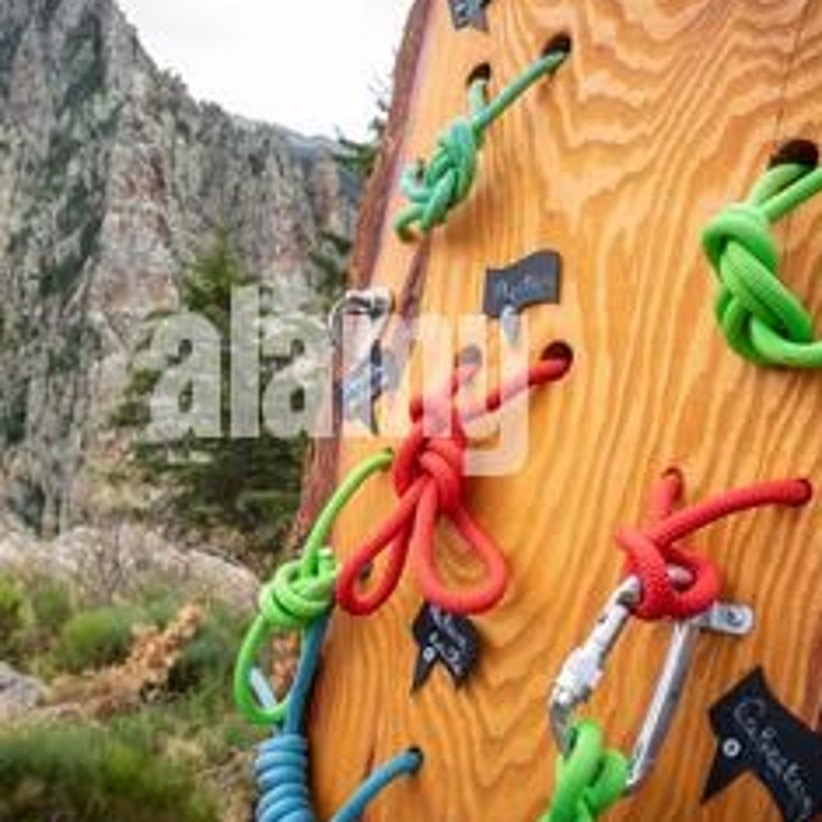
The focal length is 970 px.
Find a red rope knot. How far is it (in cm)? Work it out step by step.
Location: (438, 498)
Edges: (369, 613), (543, 358)
Span in the image = √((543 - 369)² + (613 - 358)²) = 309 px
Actual span ≈ 17.3 cm
Depth = focal length · actual span / span in the image = 970 · 17.3 / 309 = 54.3 cm
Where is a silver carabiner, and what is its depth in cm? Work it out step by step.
Location: (669, 676)
Edges: (561, 746), (732, 603)
Span in the image = √((732 - 561)² + (746 - 603)²) = 223 px
Actual span ≈ 9.3 cm
Depth = focal length · actual span / span in the image = 970 · 9.3 / 223 = 40.5 cm
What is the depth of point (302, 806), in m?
0.576
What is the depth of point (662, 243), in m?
0.498
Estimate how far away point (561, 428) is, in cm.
51.1
